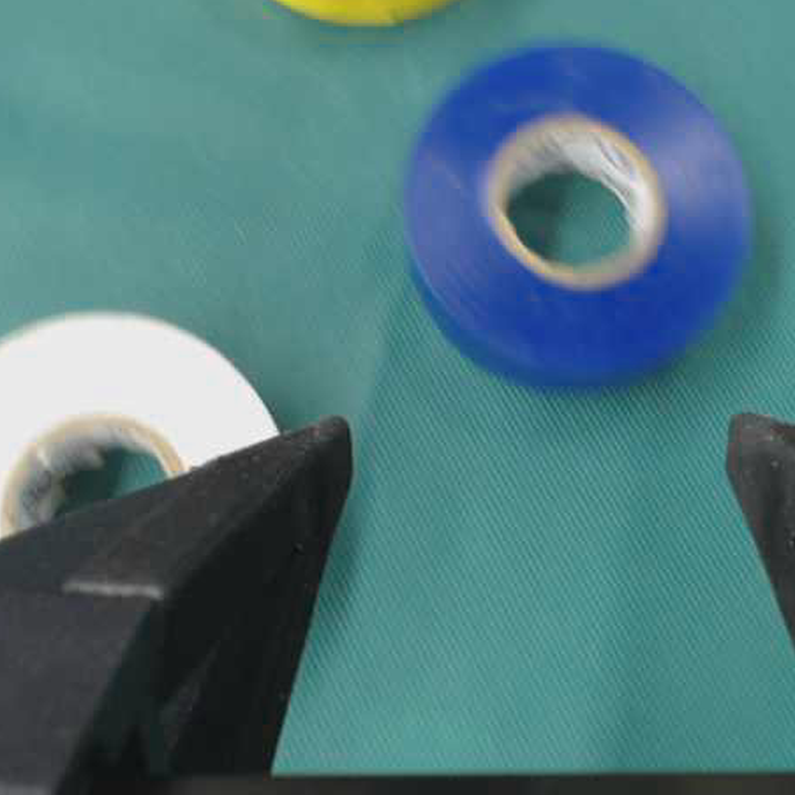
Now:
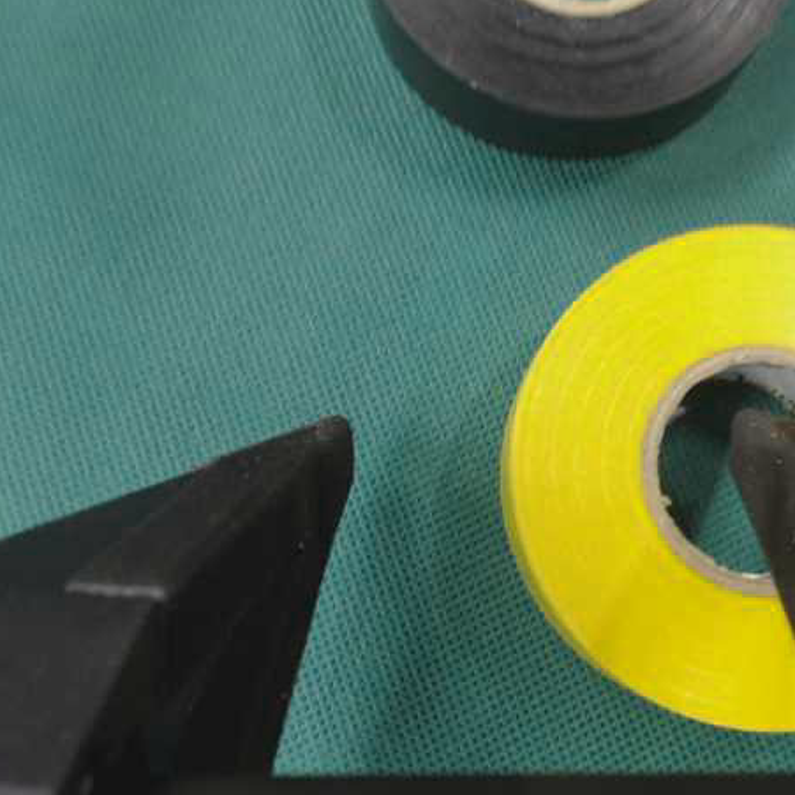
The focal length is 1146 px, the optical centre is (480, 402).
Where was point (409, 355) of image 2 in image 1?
out of view
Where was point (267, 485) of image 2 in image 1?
on the gripper
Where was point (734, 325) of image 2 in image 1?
out of view
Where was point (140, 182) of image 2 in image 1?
out of view
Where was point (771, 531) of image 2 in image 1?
on the gripper
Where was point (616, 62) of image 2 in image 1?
out of view
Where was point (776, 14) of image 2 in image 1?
out of view
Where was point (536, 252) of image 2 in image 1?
out of view
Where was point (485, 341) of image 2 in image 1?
out of view
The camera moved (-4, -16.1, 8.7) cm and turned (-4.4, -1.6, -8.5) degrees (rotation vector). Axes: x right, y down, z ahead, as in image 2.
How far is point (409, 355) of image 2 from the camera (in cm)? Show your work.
In image 1: out of view, so can't triangulate
Depth ≈ 18.6 cm
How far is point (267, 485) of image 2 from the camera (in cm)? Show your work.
In image 1: it moves with the camera, so can't triangulate
Depth ≈ 11.8 cm
